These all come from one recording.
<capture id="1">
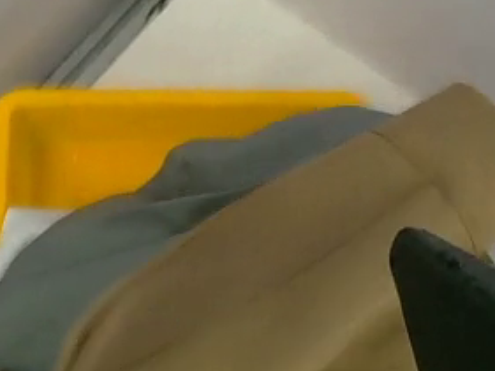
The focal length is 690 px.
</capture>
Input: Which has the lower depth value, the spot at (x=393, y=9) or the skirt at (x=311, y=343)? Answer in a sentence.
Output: The closer one is the skirt at (x=311, y=343).
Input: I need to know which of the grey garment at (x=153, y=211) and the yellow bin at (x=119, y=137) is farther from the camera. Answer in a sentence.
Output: It would be the yellow bin.
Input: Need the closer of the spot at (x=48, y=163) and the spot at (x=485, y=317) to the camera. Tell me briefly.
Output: Going with the spot at (x=485, y=317).
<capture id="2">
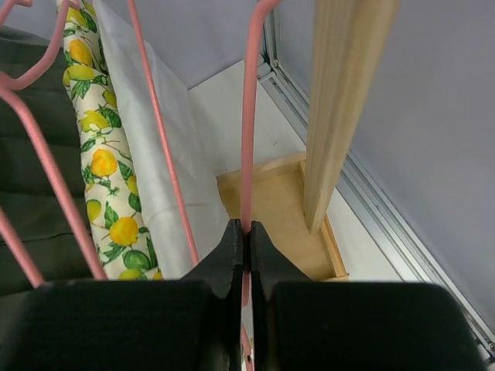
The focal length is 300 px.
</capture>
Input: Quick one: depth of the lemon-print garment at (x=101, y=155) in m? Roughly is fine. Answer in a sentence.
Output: I'd say 0.23 m.
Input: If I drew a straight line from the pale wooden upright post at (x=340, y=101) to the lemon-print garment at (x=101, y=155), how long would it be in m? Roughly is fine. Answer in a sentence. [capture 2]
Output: It's about 0.18 m.
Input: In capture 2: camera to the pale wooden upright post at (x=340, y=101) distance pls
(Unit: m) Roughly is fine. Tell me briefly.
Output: Looks like 0.17 m.
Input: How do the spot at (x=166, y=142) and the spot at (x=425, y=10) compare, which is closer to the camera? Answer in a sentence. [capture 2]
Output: The spot at (x=166, y=142) is the nearer one.
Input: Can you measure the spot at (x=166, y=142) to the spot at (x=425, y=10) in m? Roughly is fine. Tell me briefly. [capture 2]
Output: 0.28 m or so.
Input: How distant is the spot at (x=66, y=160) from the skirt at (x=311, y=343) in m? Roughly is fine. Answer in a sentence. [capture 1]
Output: They're about 0.26 m apart.
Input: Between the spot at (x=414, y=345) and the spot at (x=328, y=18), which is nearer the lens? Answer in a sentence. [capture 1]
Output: I'd say the spot at (x=414, y=345).
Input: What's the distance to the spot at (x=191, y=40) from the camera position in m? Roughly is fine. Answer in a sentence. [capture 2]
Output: The camera is 0.57 m from the spot at (x=191, y=40).
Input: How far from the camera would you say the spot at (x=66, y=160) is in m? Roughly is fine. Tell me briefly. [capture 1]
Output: Looks like 0.46 m.
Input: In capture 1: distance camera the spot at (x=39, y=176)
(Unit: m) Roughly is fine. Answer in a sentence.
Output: It's 0.44 m away.
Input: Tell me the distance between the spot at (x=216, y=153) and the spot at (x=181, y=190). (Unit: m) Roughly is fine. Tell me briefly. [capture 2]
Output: Best guess: 0.40 m.
